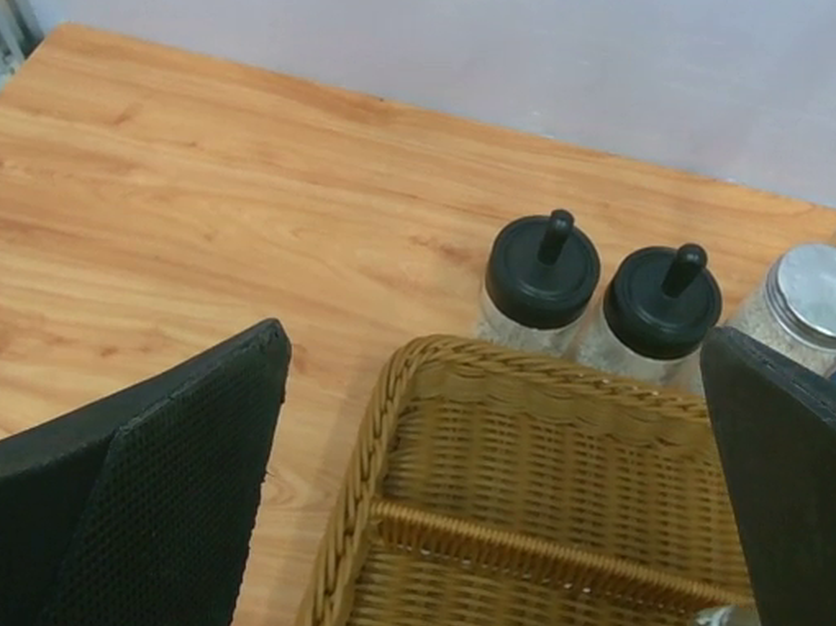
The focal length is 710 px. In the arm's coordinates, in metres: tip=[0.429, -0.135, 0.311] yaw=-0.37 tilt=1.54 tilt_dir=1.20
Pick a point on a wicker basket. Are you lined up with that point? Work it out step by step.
Wicker basket: at (579, 494)
Spot straight below the gripper: (416, 611)
Error right in the picture ~ 0.090 m
Error up in the picture ~ 0.068 m
Picture right, in the arm's axes = (cos(yaw), sin(yaw)) = (cos(-0.37), sin(-0.37)) = (0.932, -0.362)
Picture up, in the arm's axes = (-sin(yaw), cos(yaw)) = (0.362, 0.932)
Move = error right * picture right + error up * picture up = 0.090 * (0.932, -0.362) + 0.068 * (0.362, 0.932) = (0.108, 0.031) m
New position = tip + move = (0.429, -0.135) + (0.108, 0.031) = (0.537, -0.104) m
Length of the move = sqrt(0.108**2 + 0.031**2) = 0.112 m
Lined up (within 0.02 m)? 0.112 >= 0.02, so no
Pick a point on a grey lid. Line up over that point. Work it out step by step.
Grey lid: at (825, 282)
Spot straight below the gripper: (416, 611)
Error right in the picture ~ 0.185 m
Error up in the picture ~ 0.133 m
Picture right, in the arm's axes = (cos(yaw), sin(yaw)) = (cos(-0.37), sin(-0.37)) = (0.932, -0.362)
Picture up, in the arm's axes = (-sin(yaw), cos(yaw)) = (0.362, 0.932)
Move = error right * picture right + error up * picture up = 0.185 * (0.932, -0.362) + 0.133 * (0.362, 0.932) = (0.221, 0.057) m
New position = tip + move = (0.429, -0.135) + (0.221, 0.057) = (0.650, -0.078) m
Length of the move = sqrt(0.221**2 + 0.057**2) = 0.228 m
Lined up to begin with (within 0.02 m)? 0.228 >= 0.02, so no
